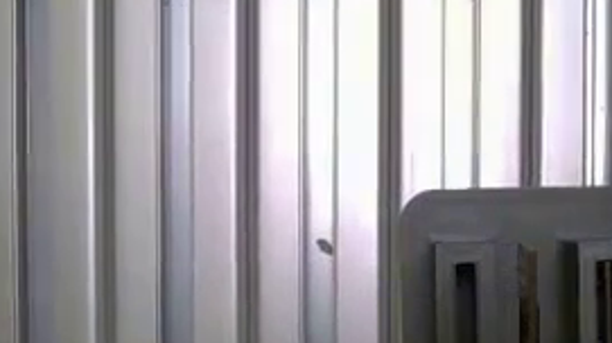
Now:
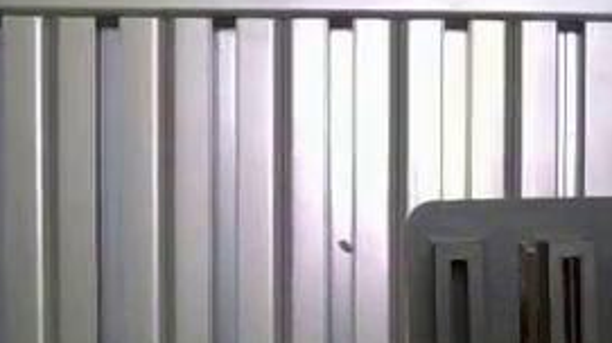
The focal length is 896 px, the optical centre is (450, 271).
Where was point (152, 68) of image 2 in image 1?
[86, 26]
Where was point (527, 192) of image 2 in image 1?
[547, 180]
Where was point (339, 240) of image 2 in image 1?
[318, 237]
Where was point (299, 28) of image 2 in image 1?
out of view
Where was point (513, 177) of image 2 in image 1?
[531, 160]
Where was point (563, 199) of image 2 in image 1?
[591, 188]
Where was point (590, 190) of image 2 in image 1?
out of view
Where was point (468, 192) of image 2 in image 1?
[475, 179]
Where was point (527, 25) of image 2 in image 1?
out of view
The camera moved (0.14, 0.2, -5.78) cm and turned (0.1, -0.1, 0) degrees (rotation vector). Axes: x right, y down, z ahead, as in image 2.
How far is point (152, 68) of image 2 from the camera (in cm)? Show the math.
In image 1: (86, 26)
Lens distortion: small
With the camera's turn undone = (86, 26) rotated by (-0.1, 0.1, 0) degrees = (88, 28)
Shift in x = 88 - 152 = -64 px
Pixels from centre = 88 - 450 = -362 px
Depth = (focal length * move right - pixels from centre * move ahead) / shift = (896 * 0.14 - (-362) * (-5.78)) / (-64) = (125.44 - 2092.36) / (-64) = -1966.92 / (-64) = 30.7 cm
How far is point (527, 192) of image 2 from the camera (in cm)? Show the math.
In image 1: (547, 180)
Lens distortion: small
With the camera's turn undone = (547, 180) rotated by (-0.1, 0.1, 0) degrees = (549, 182)
Shift in x = 549 - 527 = 22 px
Pixels from centre = 549 - 450 = 99 px
Depth = (focal length * move right - pixels from centre * move ahead) / shift = (896 * 0.14 - 99 * (-5.78)) / 22 = (125.44 - (-572.22)) / 22 = 697.66 / 22 = 31.7 cm
